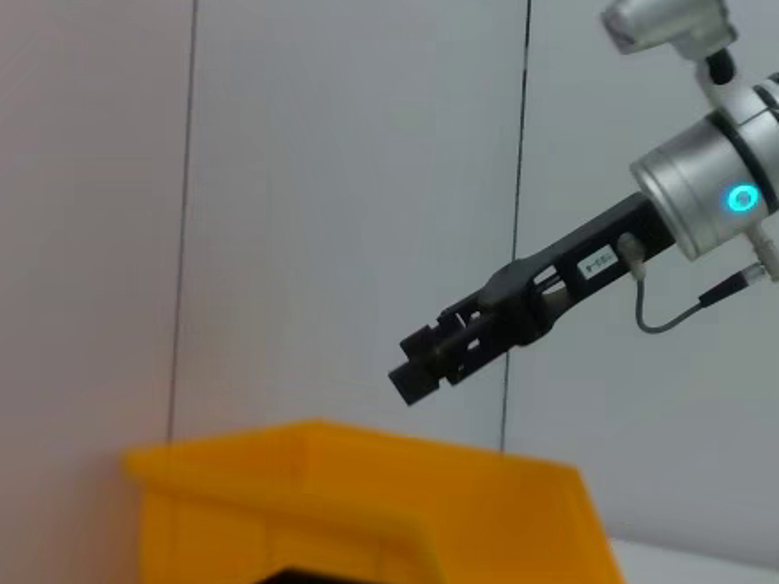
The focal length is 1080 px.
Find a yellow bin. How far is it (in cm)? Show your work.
Position in the image: (498, 531)
Edge pixels: (142, 543), (608, 543)
Apparent span = 608 - 142 = 466 px
Actual span ~ 22.8 cm
Distance from the camera = focal length * actual span / apparent span = 1080 * 22.8 / 466 = 52.8 cm
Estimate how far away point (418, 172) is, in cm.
79.6
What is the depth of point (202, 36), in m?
0.594
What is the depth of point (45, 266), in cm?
50.9
